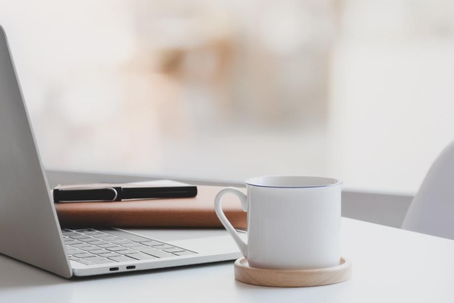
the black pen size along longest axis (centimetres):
15.0
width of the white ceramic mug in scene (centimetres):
7.6
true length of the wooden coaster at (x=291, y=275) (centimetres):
9.4
